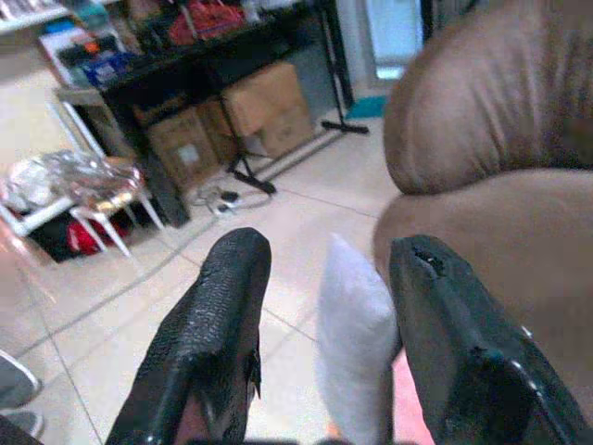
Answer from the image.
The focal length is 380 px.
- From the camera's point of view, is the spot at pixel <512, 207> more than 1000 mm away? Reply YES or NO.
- NO
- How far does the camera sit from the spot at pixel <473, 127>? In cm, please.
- About 75.9 cm from the camera.
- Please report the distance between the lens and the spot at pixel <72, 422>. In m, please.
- I'd say 1.062 m.
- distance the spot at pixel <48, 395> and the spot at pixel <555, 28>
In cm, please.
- They're about 162.5 cm apart.
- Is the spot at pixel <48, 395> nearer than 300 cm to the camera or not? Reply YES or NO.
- YES
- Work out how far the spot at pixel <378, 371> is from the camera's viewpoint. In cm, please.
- The camera is 65.3 cm from the spot at pixel <378, 371>.
